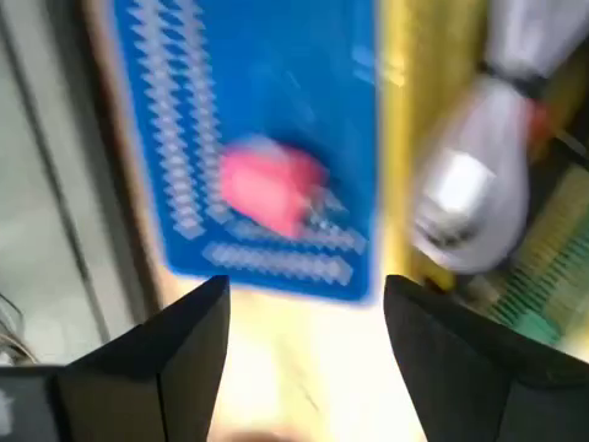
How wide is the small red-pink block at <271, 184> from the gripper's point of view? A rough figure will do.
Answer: ~0.05 m.
